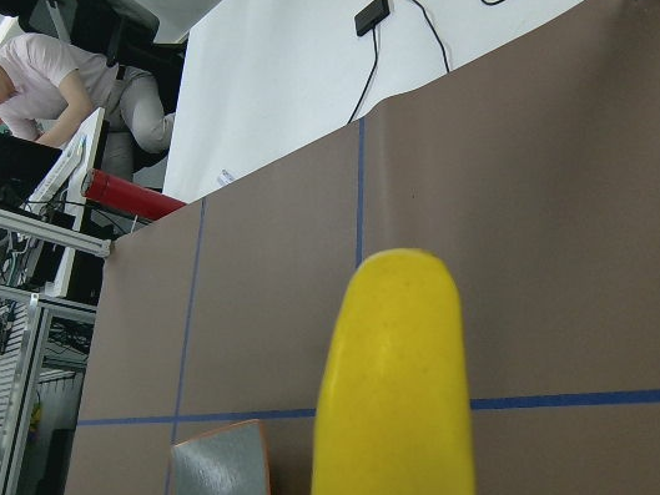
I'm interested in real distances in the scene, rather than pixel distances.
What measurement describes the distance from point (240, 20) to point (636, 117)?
44.92 inches

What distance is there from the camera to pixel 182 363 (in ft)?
3.22

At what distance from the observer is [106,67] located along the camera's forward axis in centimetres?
237.3

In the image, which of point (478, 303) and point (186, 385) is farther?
point (186, 385)

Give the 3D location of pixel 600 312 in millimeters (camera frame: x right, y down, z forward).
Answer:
(237, 57, 499)

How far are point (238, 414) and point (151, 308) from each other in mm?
379

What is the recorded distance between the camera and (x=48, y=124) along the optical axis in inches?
97.91

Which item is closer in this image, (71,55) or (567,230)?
(567,230)

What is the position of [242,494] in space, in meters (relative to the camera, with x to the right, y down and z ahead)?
(-0.103, 0.293, 0.685)

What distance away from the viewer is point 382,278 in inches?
6.08

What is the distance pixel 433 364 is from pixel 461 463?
22mm

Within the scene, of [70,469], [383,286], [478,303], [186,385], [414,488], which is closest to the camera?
[414,488]

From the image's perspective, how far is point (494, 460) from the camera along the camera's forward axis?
20.98 inches

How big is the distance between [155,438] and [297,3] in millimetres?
929

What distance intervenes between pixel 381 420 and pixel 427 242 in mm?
547

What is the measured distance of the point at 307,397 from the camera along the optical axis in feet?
2.42

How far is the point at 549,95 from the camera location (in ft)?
1.96

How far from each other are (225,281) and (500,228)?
0.51 m

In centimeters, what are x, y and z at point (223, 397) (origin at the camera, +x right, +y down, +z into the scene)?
(-15.9, 22.5, 86.8)

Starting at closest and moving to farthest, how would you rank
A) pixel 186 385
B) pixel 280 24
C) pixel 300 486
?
1. pixel 300 486
2. pixel 186 385
3. pixel 280 24

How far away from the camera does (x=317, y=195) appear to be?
83.7cm

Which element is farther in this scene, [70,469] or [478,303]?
[70,469]

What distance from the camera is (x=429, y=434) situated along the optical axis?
125mm
